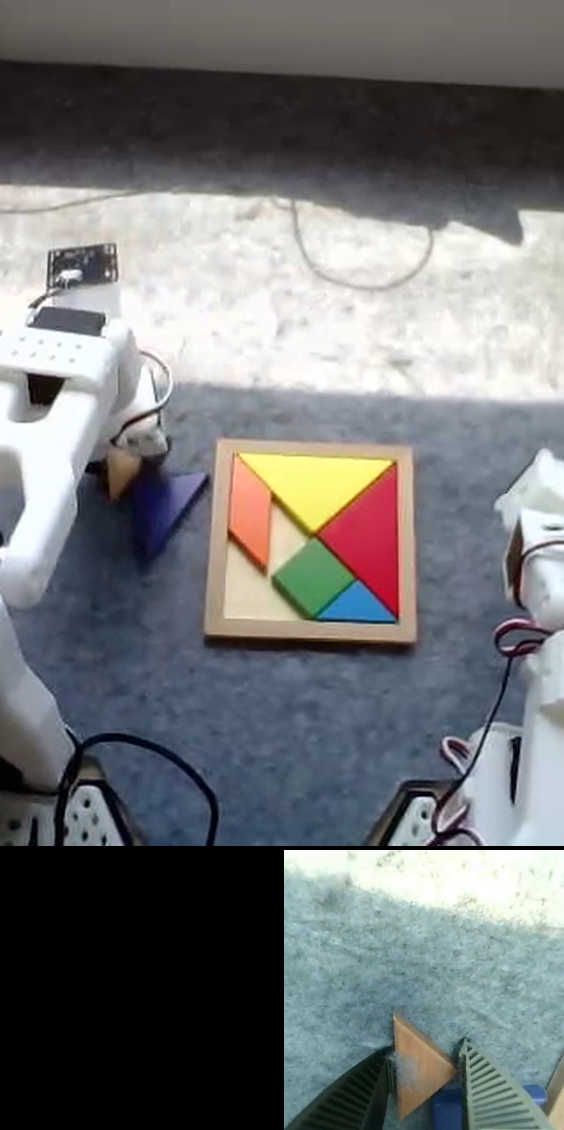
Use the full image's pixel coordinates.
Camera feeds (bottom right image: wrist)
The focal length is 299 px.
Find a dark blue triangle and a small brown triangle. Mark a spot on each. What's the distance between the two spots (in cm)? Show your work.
Dark blue triangle: pixel (450, 1125), depth: about 12.3 cm
Small brown triangle: pixel (417, 1065), depth: about 11.1 cm
Difference across the image: about 3.0 cm
Depth difference = 12.3 - 11.1 = 1.2 cm
Distance = sqrt(difference across the image^2 + depth difference^2) = sqrt(3.0^2 + 1.2^2) = 3.2 cm
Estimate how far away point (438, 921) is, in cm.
9.8
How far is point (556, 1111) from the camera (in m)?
0.12
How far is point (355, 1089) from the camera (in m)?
0.10
